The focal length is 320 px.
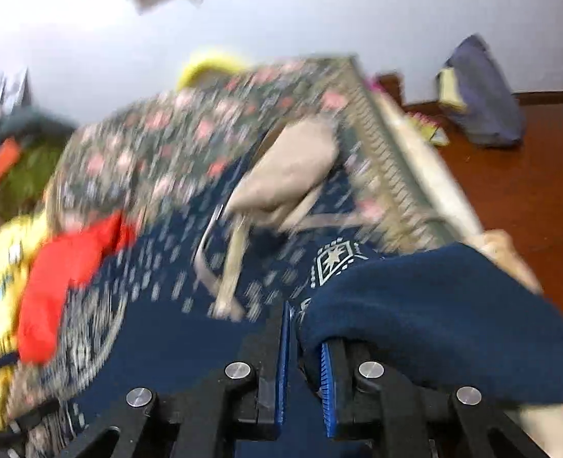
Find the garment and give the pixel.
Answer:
(440, 322)

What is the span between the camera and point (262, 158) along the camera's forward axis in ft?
1.489

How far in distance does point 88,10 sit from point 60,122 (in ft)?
2.025

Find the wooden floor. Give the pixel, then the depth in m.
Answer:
[537,179], 0.886 m

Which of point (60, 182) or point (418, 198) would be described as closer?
point (418, 198)

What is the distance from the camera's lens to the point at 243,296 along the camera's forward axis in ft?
0.916

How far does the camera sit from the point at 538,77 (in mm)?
1078

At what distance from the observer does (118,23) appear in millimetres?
1053

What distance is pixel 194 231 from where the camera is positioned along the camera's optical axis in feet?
1.167

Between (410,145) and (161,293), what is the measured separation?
1.381ft

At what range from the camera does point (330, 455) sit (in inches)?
6.78

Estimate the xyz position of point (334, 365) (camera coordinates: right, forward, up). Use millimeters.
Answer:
(14, 78, -37)

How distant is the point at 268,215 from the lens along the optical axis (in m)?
0.373

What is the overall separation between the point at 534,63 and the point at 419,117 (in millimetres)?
757

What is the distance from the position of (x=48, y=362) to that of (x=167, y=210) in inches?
11.47

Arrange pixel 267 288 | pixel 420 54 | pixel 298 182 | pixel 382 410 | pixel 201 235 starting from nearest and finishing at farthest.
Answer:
pixel 382 410 → pixel 267 288 → pixel 201 235 → pixel 298 182 → pixel 420 54

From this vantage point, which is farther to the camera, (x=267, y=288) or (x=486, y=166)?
(x=486, y=166)

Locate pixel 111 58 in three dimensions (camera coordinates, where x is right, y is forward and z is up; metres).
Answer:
(-0.816, 1.177, 0.805)

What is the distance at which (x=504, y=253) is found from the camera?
0.869 feet
